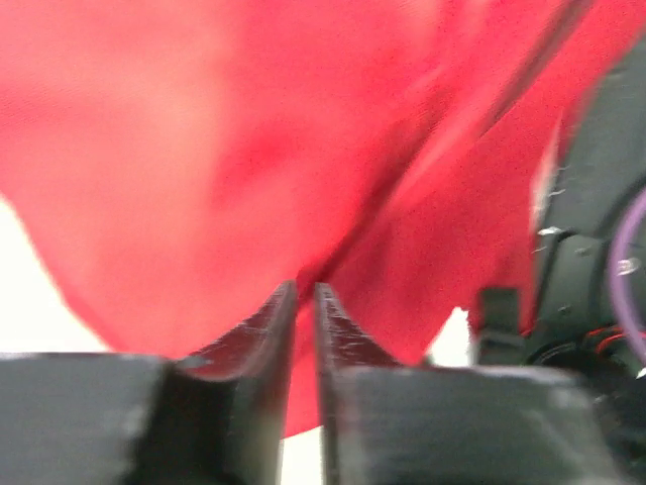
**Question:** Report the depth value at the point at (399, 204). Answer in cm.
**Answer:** It's roughly 23.6 cm from the lens.

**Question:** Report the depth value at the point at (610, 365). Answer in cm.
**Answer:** It's roughly 23.0 cm from the lens.

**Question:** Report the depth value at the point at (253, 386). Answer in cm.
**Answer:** It's roughly 6.9 cm from the lens.

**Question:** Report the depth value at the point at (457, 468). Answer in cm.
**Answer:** It's roughly 2.9 cm from the lens.

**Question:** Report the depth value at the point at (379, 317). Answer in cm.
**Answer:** It's roughly 24.9 cm from the lens.

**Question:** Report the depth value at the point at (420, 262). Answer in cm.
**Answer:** It's roughly 24.5 cm from the lens.

